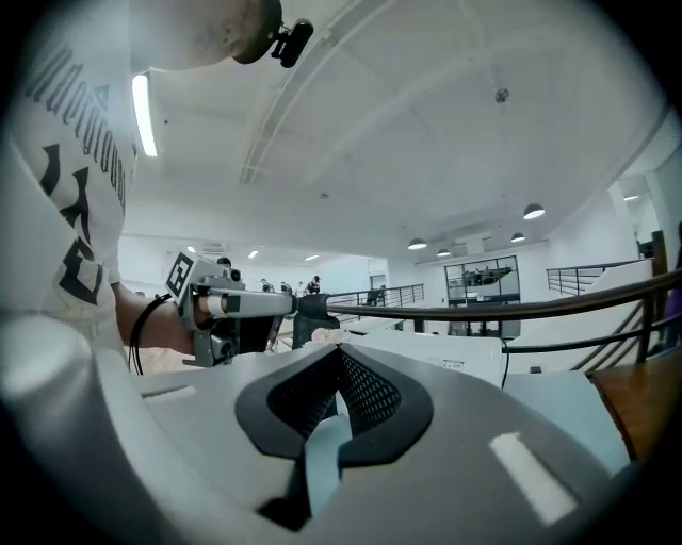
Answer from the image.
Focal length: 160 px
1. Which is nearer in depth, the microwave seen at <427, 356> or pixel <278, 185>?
The microwave seen at <427, 356>
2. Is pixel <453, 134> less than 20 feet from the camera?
Yes
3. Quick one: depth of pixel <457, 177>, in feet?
10.3 feet
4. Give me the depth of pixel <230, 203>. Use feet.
8.9 feet
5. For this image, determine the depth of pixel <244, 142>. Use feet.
6.2 feet
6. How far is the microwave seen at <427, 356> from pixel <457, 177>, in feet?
14.8 feet
